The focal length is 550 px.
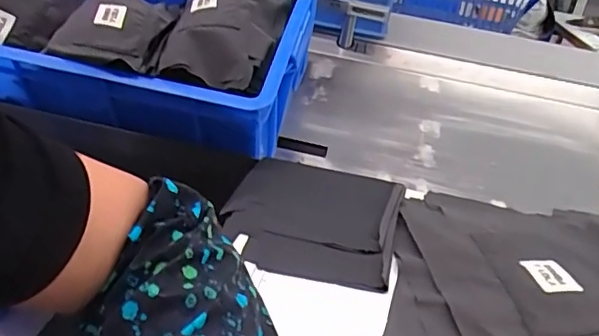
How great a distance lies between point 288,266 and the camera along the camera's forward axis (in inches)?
19.09

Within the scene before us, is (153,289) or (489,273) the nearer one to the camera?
(153,289)

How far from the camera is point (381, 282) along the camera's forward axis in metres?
0.48

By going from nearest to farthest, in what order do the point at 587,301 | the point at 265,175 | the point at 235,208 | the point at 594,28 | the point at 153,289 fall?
the point at 153,289 → the point at 587,301 → the point at 235,208 → the point at 265,175 → the point at 594,28

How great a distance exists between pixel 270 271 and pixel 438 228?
0.19 m

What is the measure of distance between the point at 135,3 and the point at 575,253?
0.62 metres

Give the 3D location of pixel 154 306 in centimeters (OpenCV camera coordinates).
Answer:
(-8.3, 7.9, 31.3)

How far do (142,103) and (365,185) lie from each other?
0.28 m

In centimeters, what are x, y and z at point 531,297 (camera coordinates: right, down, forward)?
(19.6, 10.9, 46.3)

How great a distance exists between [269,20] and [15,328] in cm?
56.6

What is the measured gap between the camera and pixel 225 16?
2.252ft

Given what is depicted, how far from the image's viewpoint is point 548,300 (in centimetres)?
46.0

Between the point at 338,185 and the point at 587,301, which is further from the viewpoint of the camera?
the point at 338,185

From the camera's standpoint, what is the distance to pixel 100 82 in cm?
64.0

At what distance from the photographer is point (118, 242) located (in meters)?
0.34

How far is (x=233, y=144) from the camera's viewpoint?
673 mm

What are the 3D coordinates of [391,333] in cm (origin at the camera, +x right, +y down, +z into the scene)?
(7.2, 13.0, 42.9)

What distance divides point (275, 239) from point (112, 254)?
0.21m

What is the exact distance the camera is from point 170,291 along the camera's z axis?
12.49 inches

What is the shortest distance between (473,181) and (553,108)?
0.757ft

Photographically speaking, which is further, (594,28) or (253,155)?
(594,28)

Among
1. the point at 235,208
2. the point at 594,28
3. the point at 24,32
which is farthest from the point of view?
the point at 594,28

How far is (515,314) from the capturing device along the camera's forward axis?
447 millimetres
